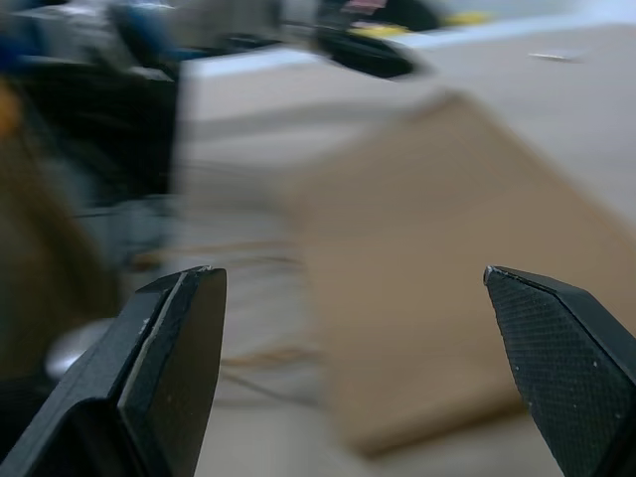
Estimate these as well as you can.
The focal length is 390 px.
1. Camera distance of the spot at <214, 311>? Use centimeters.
8.7
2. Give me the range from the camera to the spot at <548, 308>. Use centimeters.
7.5
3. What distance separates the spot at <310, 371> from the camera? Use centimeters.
17.9
